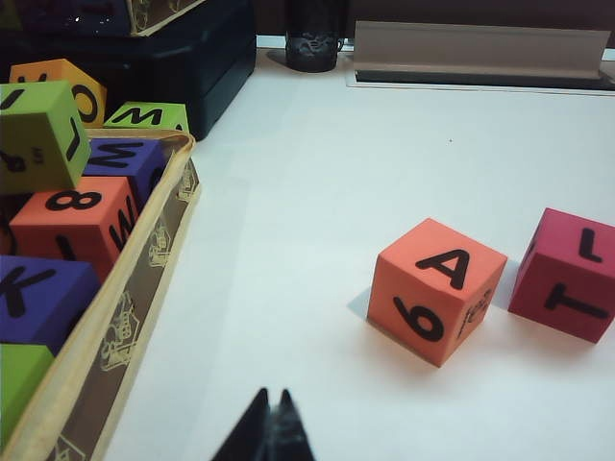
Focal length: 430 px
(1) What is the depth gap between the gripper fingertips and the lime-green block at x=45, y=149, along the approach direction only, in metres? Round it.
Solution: Roughly 0.17 metres
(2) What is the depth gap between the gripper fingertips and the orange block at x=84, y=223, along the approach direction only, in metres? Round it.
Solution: Roughly 0.15 metres
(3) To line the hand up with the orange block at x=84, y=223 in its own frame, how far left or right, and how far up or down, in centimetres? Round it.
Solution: Left 12 centimetres; down 3 centimetres
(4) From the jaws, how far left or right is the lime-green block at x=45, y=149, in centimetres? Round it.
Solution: Left 15 centimetres
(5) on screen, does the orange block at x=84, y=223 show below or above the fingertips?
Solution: Above
